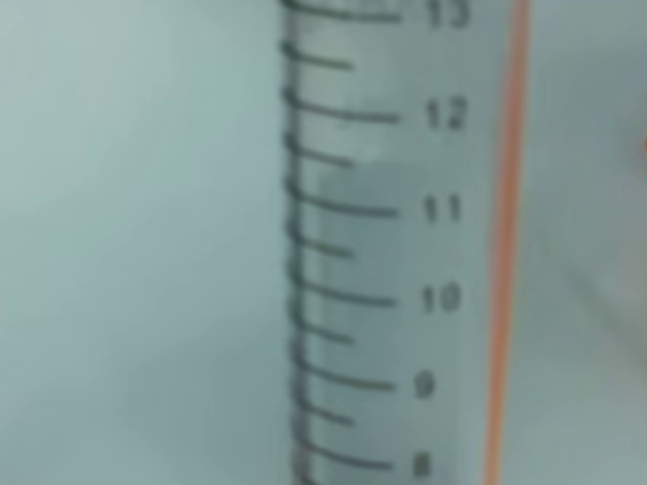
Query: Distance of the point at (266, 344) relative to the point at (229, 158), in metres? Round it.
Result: About 0.06 metres.
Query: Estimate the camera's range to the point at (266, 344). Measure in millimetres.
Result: About 360 millimetres.
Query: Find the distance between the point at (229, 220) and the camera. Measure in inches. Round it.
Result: About 15 inches.
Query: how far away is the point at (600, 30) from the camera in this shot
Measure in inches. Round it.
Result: About 15 inches.
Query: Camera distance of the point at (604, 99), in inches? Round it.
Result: About 14 inches.
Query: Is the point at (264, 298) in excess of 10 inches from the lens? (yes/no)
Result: Yes.
